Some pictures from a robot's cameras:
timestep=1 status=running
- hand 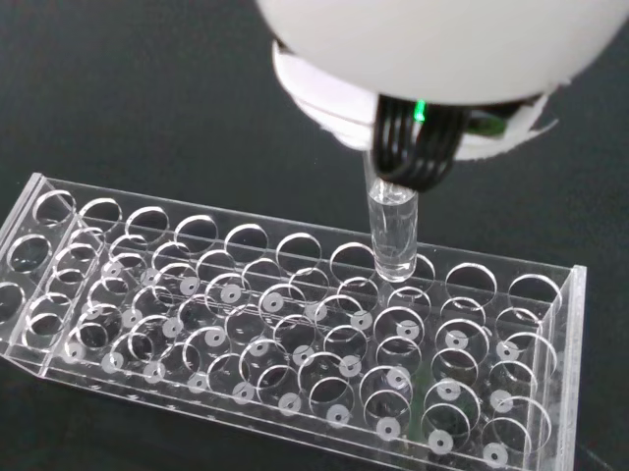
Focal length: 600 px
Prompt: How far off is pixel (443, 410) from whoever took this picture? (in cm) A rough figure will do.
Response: 28 centimetres, roughly.

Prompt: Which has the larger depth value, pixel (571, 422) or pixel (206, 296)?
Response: Pixel (206, 296).

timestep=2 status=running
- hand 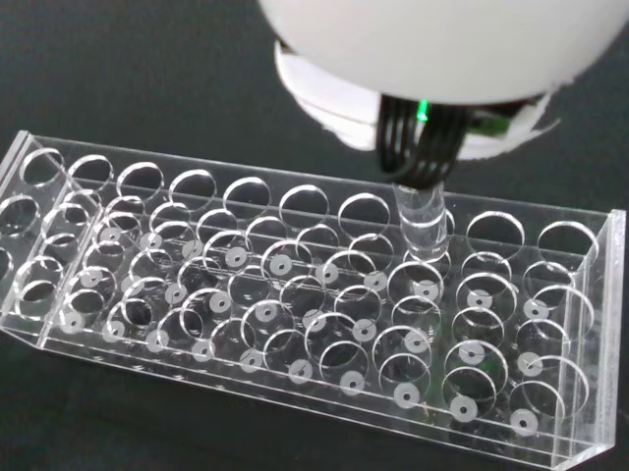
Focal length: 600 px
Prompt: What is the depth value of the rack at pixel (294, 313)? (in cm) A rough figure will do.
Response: 28 centimetres, roughly.

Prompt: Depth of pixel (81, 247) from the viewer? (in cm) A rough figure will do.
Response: About 31 centimetres from the camera.

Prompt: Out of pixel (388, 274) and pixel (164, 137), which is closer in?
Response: The nearer one is pixel (388, 274).

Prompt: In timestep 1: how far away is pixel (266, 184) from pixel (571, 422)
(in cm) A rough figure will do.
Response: That's roughly 21 centimetres.

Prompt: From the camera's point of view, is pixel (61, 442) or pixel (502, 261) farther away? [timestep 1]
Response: Pixel (61, 442) is deeper.

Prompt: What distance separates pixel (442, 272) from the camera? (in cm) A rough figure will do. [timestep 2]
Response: 28 centimetres from the camera.

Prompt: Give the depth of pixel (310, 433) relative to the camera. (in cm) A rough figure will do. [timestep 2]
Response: 26 centimetres, roughly.

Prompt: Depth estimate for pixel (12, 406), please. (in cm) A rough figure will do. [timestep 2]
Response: That's 29 centimetres.

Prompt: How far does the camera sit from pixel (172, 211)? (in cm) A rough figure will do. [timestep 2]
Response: 31 centimetres, roughly.

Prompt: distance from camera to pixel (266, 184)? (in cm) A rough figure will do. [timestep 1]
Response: It's about 36 centimetres away.

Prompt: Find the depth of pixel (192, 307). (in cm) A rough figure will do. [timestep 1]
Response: Roughly 32 centimetres from the viewpoint.

